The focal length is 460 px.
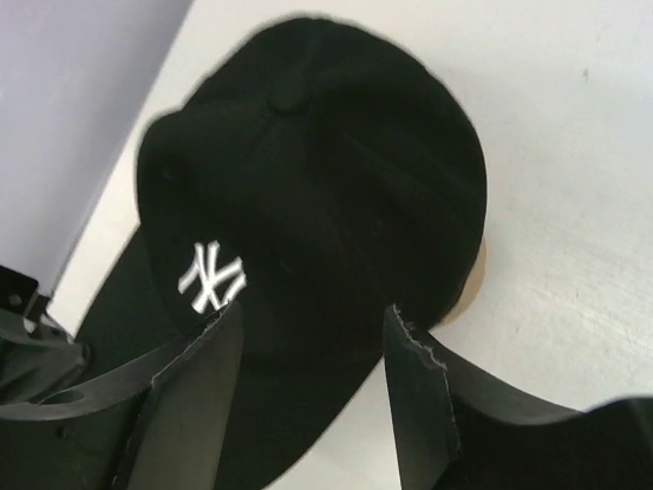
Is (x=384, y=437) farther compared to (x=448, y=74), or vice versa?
(x=448, y=74)

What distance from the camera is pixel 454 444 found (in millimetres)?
65

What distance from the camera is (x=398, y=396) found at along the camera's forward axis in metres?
0.116

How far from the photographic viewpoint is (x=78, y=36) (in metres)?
0.596

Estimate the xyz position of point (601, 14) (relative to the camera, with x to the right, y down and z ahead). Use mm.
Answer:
(256, -214, 432)

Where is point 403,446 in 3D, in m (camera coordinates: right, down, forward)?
(0.018, 0.048, 0.108)

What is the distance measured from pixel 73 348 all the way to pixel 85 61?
50.6 centimetres

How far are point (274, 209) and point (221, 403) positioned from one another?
0.112 meters

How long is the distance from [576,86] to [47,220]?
0.693 meters

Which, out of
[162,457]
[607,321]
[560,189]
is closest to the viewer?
[162,457]

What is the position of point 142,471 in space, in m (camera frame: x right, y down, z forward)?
(-0.029, 0.036, 0.071)

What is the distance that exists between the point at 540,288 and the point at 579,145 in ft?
0.443

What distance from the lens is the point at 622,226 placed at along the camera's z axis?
1.292ft

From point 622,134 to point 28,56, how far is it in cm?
65.2

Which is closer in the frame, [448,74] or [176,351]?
[176,351]

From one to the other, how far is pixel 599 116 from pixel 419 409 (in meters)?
0.426

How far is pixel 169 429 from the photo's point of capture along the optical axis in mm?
84

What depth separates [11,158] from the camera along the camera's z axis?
59.8 cm

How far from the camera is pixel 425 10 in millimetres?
506

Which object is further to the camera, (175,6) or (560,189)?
(175,6)

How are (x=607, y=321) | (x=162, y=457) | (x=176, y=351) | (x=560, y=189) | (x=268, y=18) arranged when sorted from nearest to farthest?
(x=162, y=457), (x=176, y=351), (x=607, y=321), (x=560, y=189), (x=268, y=18)

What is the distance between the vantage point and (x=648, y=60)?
1.341ft

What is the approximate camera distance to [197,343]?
10.7 cm
